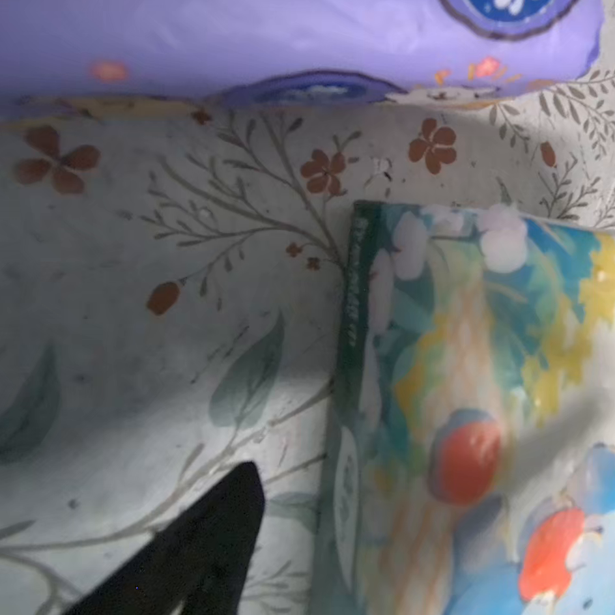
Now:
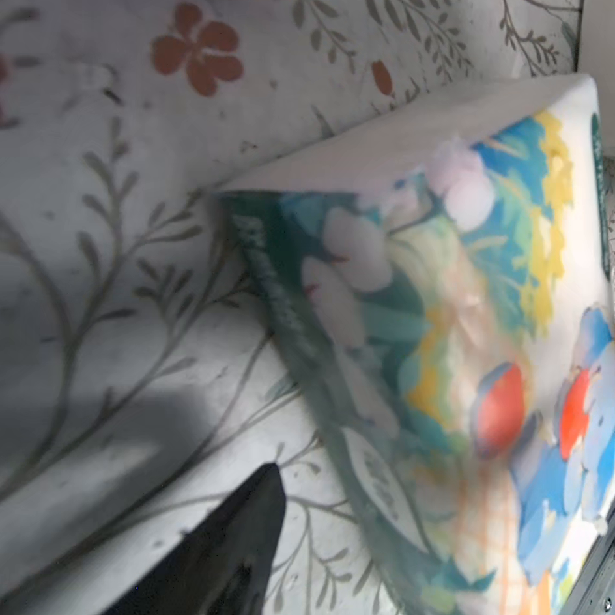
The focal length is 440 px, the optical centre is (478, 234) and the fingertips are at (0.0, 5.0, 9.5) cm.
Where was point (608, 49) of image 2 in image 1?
out of view
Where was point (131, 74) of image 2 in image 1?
[397, 163]
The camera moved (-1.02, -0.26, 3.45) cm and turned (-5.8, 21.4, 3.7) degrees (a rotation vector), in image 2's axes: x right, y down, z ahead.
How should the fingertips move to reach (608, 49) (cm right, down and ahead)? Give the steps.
Match in image 1: out of view, so can't triangulate
Depth by eye ≈ 20.6 cm
Right of the camera ≈ 6.1 cm
Down from the camera ≈ -8.1 cm
From the fingertips = (right, down, depth) - fingertips = (6.1, -8.1, 20.6) - (0.0, 5.0, 9.5) = (6.1, -13.1, 11.1) cm
Between the fingers? no
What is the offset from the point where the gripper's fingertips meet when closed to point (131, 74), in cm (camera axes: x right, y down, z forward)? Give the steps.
Match in image 1: (397, 163)
Lens distortion: small
With the camera's turn undone = (397, 163) rotated by (5.8, -21.4, -3.7) degrees = (193, 113)
Shift in x = 193 - 131 = 62 px
Pixels from centre = 193 - 478 = -285 px
Depth = (focal length * move right - pixels from centre * move ahead) / shift = (440 * (-1.02) - (-285) * 3.45) / 62 = (-448.8 - (-983.25)) / 62 = 534.45 / 62 = 8.6 cm
Right of the camera ≈ -6.8 cm
Down from the camera ≈ -2.9 cm
From the fingertips = (right, down, depth) - fingertips = (-6.8, -2.9, 8.6) - (0.0, 5.0, 9.5) = (-6.8, -7.9, -0.9) cm
Between the fingers? no
